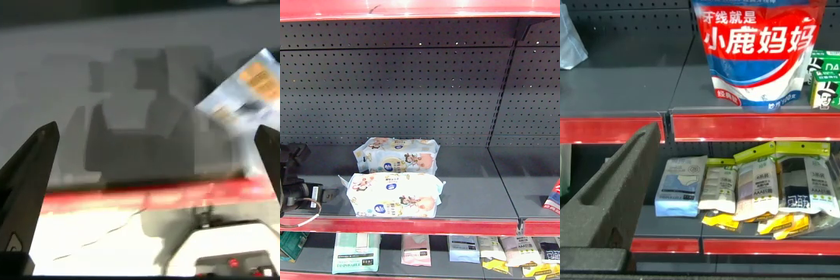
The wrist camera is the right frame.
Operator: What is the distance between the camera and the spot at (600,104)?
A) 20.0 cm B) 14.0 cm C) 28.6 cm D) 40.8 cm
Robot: D)
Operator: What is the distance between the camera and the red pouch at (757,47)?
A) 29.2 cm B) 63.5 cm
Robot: A)
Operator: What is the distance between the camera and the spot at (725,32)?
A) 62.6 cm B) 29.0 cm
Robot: B)
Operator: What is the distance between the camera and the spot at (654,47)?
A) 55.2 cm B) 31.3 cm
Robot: A)
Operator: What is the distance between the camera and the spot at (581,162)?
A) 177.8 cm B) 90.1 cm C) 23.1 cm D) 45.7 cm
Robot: B)
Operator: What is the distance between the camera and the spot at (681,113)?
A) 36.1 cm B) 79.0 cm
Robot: A)
